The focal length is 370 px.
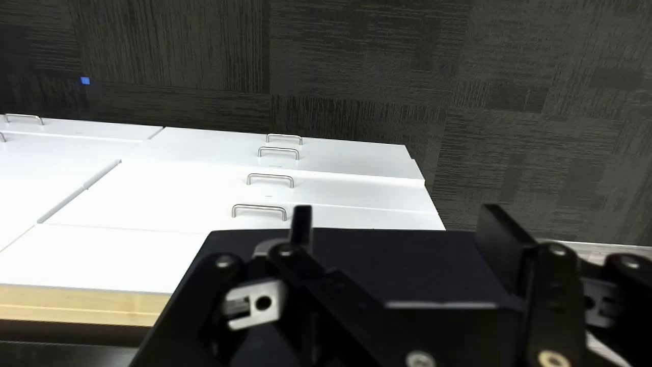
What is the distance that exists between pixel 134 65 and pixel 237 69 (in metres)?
0.34

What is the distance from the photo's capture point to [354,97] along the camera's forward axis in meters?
1.29

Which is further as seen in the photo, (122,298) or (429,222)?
(429,222)

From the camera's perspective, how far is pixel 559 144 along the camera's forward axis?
1359mm

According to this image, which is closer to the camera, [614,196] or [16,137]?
[16,137]

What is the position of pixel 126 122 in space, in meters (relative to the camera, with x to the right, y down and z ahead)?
(-0.726, -0.225, 1.345)

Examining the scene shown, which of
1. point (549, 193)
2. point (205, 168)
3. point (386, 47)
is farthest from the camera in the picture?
point (549, 193)

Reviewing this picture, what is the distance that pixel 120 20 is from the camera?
118.5 centimetres

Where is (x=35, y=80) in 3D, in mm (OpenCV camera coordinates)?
(-998, -357, 1279)

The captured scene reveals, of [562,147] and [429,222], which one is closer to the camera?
[429,222]

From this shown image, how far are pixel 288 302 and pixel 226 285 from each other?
0.02 metres

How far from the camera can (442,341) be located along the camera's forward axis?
0.274 ft

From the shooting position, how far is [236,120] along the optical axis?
1.33m

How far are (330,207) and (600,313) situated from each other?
0.71m

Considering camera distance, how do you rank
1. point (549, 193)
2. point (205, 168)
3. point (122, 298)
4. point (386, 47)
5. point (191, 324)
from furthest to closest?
point (549, 193), point (386, 47), point (205, 168), point (122, 298), point (191, 324)

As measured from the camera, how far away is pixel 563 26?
1177 mm

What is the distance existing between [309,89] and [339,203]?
57.7 centimetres

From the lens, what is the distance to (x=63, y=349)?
0.50 metres

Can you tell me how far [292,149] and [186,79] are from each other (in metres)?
0.50

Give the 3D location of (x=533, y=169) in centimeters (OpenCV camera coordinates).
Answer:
(77.2, -5.7, 140.5)

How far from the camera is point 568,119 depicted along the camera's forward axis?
1.31m

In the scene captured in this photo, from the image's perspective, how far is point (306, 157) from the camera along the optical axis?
106.5cm

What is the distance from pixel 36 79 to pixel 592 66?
6.127 feet
